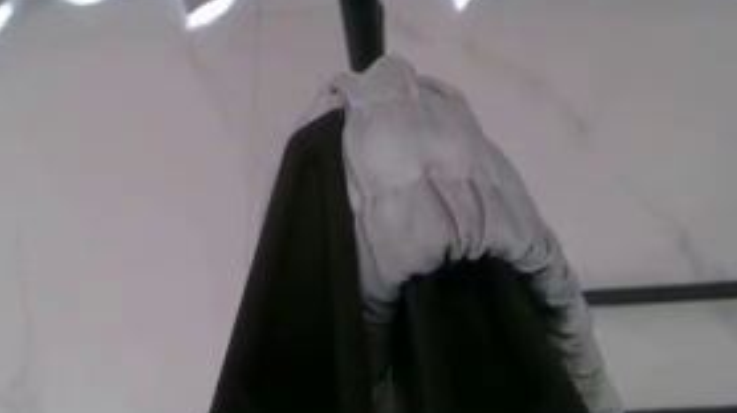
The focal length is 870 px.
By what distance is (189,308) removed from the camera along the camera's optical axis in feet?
3.429

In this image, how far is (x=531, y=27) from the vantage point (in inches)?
50.33

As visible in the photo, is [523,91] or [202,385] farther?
[523,91]

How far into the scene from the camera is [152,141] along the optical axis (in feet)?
3.952

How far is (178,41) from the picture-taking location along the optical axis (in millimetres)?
1317

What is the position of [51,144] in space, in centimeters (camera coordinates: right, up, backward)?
(-45.9, 9.0, -121.2)

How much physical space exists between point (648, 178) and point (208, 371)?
593 millimetres

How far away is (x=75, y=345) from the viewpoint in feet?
3.361

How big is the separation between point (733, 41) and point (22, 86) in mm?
1041

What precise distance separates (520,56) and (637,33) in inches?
6.64

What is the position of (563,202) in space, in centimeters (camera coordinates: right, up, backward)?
(24.1, 0.6, -110.1)

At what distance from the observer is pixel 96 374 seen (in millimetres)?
1002

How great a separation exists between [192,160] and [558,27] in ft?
1.848

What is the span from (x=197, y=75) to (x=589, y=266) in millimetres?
621

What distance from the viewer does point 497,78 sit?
1.230 m

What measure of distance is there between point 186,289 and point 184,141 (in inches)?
9.59

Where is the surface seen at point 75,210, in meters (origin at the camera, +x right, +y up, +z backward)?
(-0.397, -0.006, -1.141)

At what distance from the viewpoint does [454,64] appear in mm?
1239

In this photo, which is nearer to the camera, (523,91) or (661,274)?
(661,274)

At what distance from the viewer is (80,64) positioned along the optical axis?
1.301m

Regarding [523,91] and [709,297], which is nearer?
[709,297]
